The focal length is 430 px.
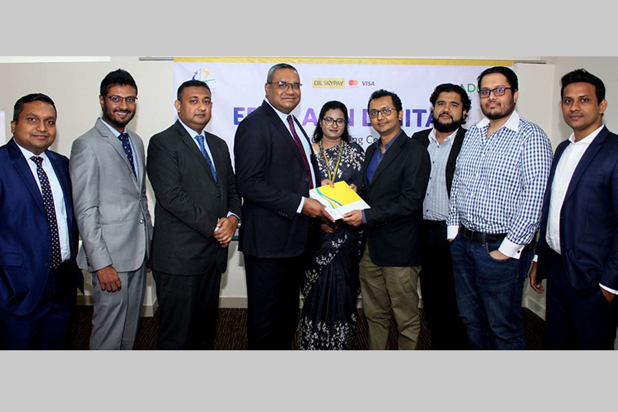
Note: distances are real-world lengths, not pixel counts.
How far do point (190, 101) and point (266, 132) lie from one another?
1.64ft

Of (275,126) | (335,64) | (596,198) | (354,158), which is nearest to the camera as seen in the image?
(596,198)

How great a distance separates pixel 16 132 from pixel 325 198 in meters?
1.78

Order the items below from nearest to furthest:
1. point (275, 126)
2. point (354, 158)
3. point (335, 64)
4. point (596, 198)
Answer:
point (596, 198), point (275, 126), point (354, 158), point (335, 64)

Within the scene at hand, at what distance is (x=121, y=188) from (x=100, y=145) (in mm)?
265

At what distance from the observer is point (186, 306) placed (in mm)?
2535

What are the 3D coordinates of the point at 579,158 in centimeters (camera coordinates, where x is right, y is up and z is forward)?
(143, 25, 230)

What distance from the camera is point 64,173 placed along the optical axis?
99.4 inches

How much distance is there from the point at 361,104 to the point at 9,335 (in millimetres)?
3348

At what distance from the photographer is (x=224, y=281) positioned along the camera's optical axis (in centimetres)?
455

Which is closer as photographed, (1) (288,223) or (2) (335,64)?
(1) (288,223)

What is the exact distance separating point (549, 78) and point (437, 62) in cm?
112

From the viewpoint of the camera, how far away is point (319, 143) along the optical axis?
10.8 feet

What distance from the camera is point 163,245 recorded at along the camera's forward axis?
252 cm

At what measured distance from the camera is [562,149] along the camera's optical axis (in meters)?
2.42

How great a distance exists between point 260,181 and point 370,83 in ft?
7.33

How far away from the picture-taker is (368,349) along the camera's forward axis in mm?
3371

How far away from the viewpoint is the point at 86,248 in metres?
2.39

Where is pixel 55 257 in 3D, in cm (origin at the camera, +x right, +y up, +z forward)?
(-142, -29, 243)

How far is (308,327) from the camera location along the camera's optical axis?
3.10 metres

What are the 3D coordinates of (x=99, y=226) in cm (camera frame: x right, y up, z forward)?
(-116, -12, 241)

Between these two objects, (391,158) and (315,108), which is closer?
(391,158)

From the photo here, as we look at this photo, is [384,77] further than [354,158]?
Yes
